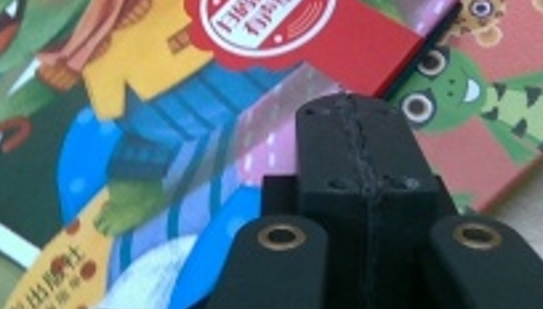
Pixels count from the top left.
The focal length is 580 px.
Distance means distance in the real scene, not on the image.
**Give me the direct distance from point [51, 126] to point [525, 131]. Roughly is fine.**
10 cm

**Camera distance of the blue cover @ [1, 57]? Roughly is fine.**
14 cm

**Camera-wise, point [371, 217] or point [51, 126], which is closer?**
Point [371, 217]

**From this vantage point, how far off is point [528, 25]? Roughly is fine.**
12 cm

